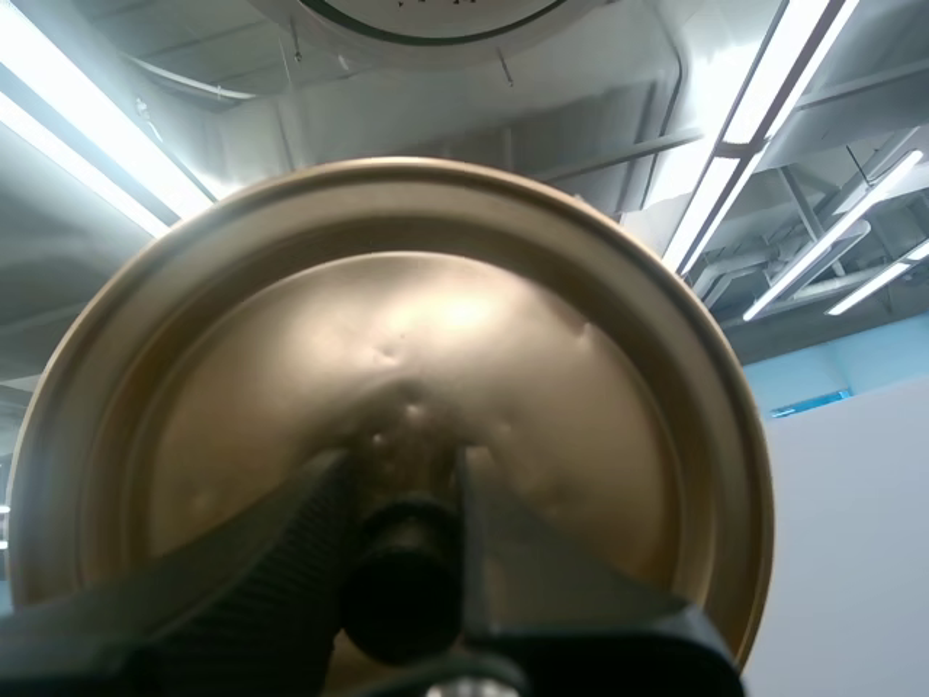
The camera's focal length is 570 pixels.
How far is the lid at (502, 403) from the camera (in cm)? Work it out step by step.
Real size: about 17.0 cm
Edges: (49, 368), (758, 423)
Size in pixels = sqrt((758 - 49)^2 + (423 - 368)^2) = 711 px
Depth = focal length * real size / size in pixels = 570 * 17.0 / 711 = 13.6 cm
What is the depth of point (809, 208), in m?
3.375
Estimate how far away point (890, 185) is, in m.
2.810
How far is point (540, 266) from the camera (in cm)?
14.3
